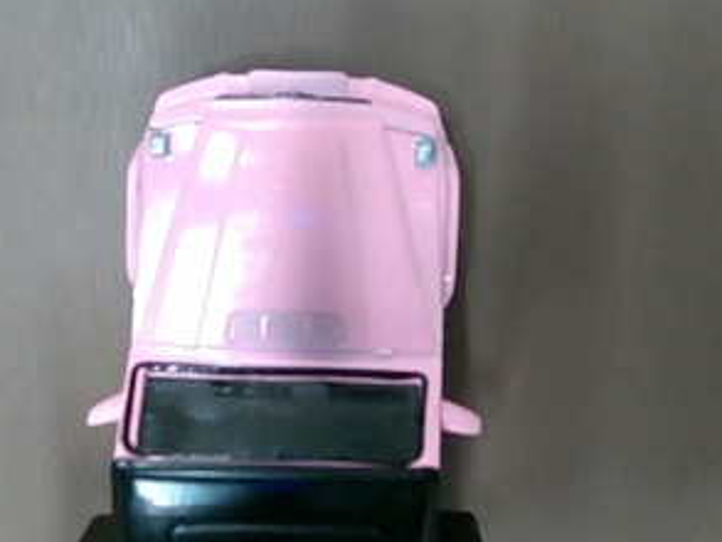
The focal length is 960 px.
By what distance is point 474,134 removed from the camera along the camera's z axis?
0.541 ft

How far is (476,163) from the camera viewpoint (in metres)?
0.166

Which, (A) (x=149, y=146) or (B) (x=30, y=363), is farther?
(B) (x=30, y=363)

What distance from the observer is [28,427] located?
174mm

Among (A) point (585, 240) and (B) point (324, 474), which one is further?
(A) point (585, 240)

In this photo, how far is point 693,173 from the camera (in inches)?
6.56

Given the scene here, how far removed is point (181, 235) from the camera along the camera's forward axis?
5.44 inches

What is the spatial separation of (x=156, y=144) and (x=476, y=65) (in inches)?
2.26

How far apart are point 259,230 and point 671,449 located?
8.9 centimetres

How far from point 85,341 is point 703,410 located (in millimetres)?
112

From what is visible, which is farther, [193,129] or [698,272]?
[698,272]

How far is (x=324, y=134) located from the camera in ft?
0.455

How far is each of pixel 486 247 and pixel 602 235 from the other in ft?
0.067

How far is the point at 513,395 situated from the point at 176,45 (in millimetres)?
86

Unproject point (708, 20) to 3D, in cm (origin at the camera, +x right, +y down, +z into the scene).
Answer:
(6.0, -4.3, 16.2)

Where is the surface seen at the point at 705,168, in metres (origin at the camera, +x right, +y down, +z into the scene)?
(0.060, -0.018, 0.167)

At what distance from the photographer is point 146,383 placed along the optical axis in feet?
0.438

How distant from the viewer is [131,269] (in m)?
0.153

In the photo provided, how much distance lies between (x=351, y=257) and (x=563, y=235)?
48 millimetres

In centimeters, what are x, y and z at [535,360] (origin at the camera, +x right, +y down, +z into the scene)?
(3.1, 1.6, 17.3)

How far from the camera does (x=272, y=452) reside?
12.9 centimetres
